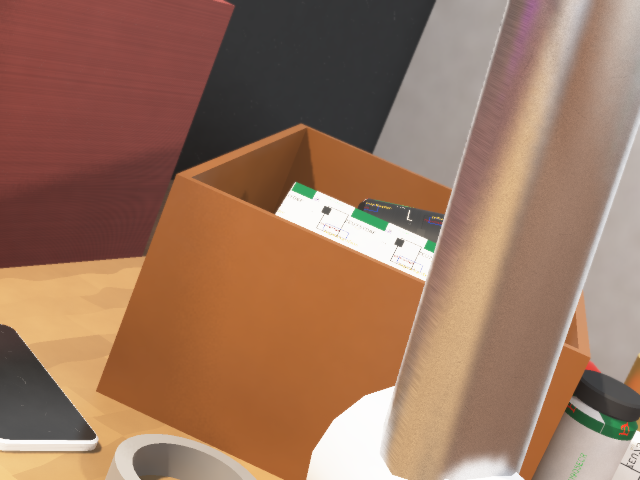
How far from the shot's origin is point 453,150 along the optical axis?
4.66m

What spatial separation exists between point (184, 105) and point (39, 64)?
10.33 inches

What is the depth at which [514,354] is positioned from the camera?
50.2 cm

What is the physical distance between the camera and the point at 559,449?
0.87 meters

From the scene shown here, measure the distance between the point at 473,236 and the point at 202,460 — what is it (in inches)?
12.60

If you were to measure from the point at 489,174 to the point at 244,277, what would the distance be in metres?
0.32

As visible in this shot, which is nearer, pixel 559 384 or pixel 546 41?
pixel 546 41

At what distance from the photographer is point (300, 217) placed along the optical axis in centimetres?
89.6

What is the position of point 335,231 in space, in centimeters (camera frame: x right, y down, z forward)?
(1.2, -0.7, 89.4)

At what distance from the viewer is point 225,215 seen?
77.5cm

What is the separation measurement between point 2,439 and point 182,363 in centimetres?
14.9

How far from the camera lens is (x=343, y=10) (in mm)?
4596

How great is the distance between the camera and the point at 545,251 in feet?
1.59

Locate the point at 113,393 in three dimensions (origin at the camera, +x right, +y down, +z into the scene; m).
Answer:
(-0.147, 0.109, 0.816)

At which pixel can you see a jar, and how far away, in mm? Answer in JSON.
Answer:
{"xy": [592, 431], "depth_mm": 854}

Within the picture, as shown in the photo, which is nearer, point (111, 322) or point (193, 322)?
point (193, 322)

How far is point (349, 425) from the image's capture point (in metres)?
0.57

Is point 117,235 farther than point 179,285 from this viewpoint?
Yes
